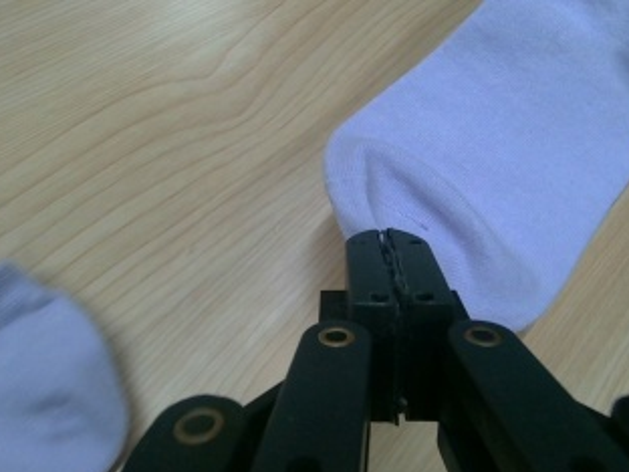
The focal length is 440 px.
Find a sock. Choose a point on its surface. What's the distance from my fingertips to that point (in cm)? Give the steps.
Where the fingertips would meet: pixel (375, 250), depth ~ 11.2 cm
Sock: pixel (486, 158), depth ~ 14.3 cm
Ahead = object depth - fingertip depth = 14.3 - 11.2 = 3.1 cm
Right of the fingertips ~ 3.9 cm
Down from the fingertips ~ -2.9 cm
Total distance = sqrt(ahead**2 + right**2 + down**2) = sqrt(3.1**2 + 3.9**2 + (-2.9)**2) = 5.8 cm
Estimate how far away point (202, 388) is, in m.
0.136
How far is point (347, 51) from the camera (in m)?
0.202
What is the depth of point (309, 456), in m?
0.049
